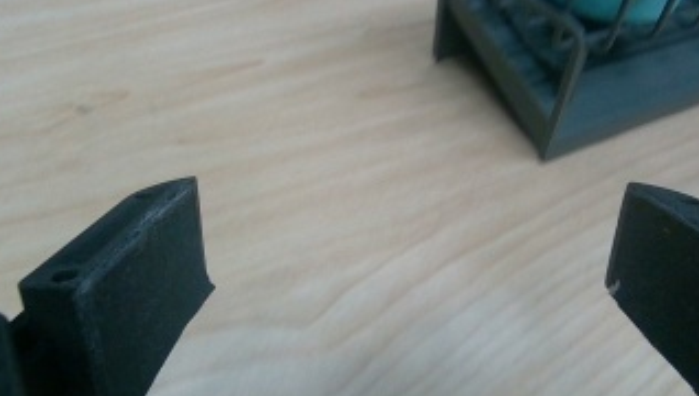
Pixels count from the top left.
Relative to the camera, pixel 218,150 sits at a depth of 0.22 metres.
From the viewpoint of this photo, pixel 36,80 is 0.26 metres away.
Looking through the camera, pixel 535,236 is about 0.18 metres away.
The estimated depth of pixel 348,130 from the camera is 0.22 metres.
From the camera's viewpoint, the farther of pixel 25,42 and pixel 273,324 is pixel 25,42.
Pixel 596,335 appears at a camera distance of 0.15 metres.
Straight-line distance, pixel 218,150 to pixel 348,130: 0.06 metres.
